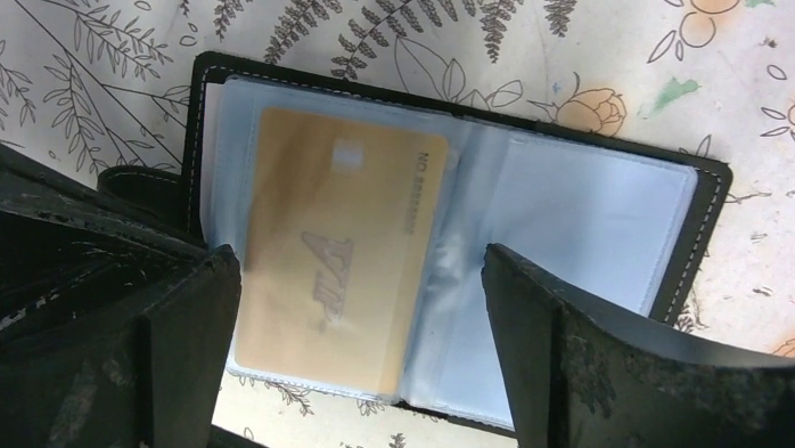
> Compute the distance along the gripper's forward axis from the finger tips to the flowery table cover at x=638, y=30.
4.0 cm
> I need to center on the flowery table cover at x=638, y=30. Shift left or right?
right
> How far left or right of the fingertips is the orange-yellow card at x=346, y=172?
left: 0.4 cm
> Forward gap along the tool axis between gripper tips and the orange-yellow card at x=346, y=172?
1.4 cm
